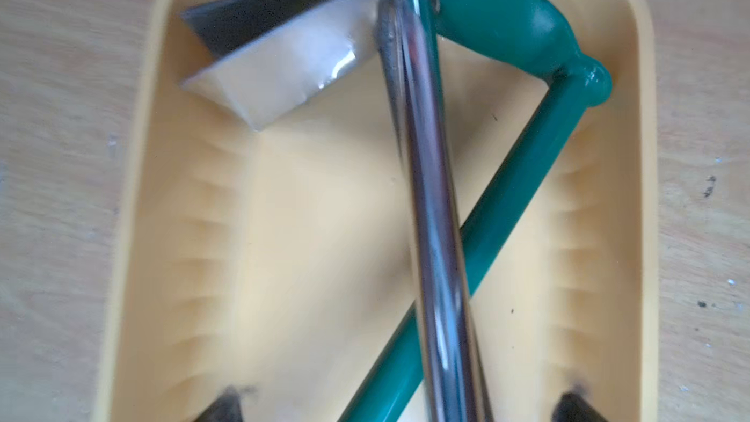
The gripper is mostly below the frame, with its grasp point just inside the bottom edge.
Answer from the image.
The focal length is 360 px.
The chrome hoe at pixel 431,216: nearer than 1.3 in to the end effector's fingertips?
No
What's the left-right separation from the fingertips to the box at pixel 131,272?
Approximately 12.4 cm to the left.
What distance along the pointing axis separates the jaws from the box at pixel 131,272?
Something like 7.9 cm.
